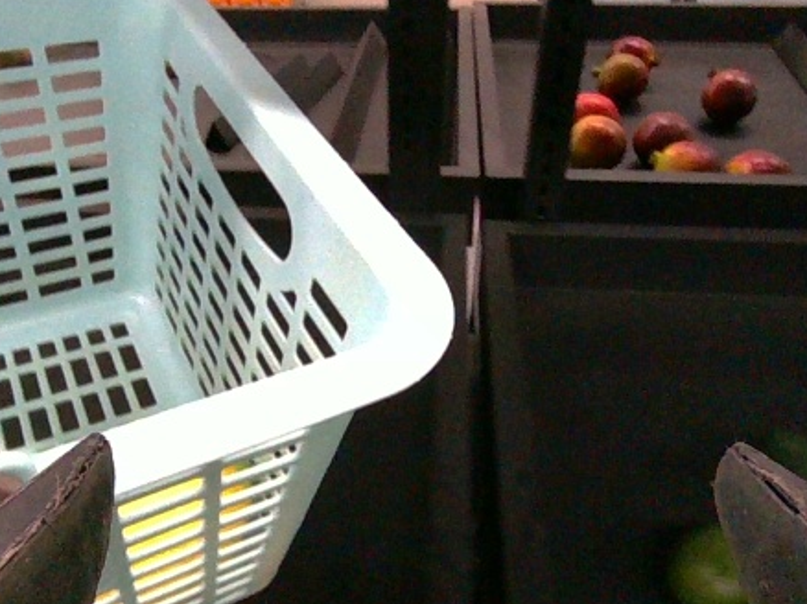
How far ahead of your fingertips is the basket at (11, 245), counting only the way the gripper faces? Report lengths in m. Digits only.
0.289
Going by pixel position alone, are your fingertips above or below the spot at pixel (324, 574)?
above
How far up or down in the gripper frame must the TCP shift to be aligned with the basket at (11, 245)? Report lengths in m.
down by 0.106
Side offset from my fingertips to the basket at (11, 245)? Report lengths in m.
left by 0.199
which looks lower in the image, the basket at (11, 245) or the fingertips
the fingertips
